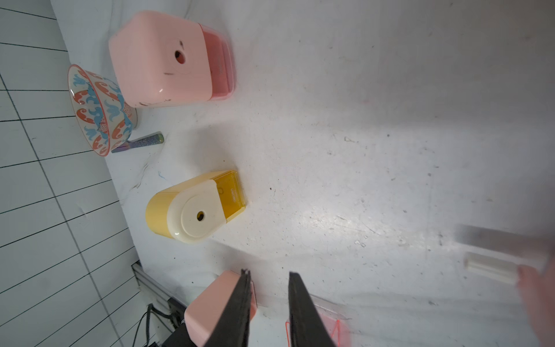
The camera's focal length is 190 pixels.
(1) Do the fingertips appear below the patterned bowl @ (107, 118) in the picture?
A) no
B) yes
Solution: B) yes
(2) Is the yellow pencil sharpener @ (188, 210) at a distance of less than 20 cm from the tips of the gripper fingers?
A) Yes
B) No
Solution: A) Yes
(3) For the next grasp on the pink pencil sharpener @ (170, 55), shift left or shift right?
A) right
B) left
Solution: B) left
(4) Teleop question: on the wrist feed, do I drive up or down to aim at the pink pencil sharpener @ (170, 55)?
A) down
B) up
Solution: B) up
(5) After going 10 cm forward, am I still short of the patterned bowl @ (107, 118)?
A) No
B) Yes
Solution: B) Yes
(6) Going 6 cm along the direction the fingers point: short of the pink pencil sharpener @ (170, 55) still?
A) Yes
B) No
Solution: A) Yes
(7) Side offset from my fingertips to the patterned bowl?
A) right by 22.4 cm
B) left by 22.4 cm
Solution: B) left by 22.4 cm
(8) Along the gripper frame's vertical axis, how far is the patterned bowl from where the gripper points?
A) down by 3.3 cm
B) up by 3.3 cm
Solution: B) up by 3.3 cm
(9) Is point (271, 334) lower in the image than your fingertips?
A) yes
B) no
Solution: A) yes
